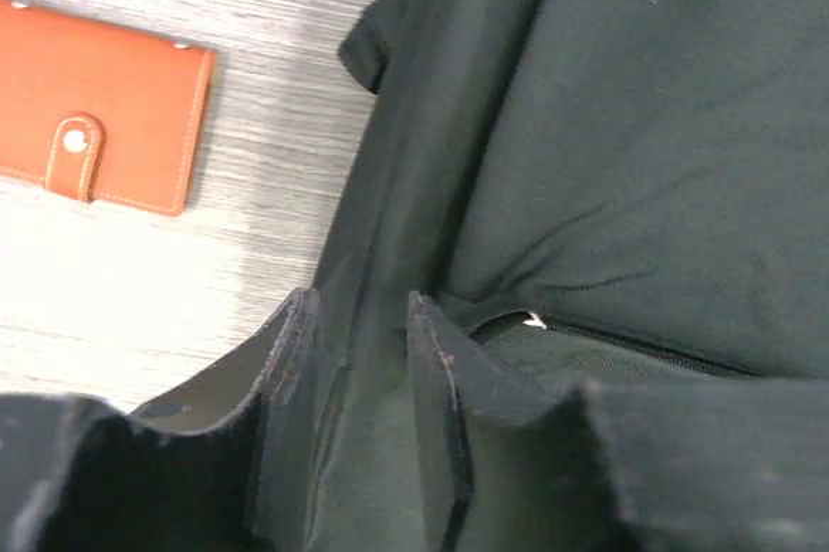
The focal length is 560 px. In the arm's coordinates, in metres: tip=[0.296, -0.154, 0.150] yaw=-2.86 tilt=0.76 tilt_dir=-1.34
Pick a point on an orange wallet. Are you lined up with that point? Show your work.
Orange wallet: pixel (88, 104)
Where the gripper would land, going straight down: (359, 280)
Error right in the picture ≈ -0.122 m
Error up in the picture ≈ 0.065 m
Picture right, in the arm's axes = (cos(yaw), sin(yaw)) = (cos(-2.86), sin(-2.86)) = (-0.961, -0.278)
Picture up, in the arm's axes = (-sin(yaw), cos(yaw)) = (0.278, -0.961)
Move = error right × picture right + error up × picture up = -0.122 × (-0.961, -0.278) + 0.065 × (0.278, -0.961) = (0.135, -0.029) m
Goal = tip + move = (0.296, -0.154) + (0.135, -0.029) = (0.431, -0.183) m
Length of the move = √(0.135² + (-0.029)²) = 0.138 m
Lined up (within 0.02 m)? 0.138 ≥ 0.02, so no
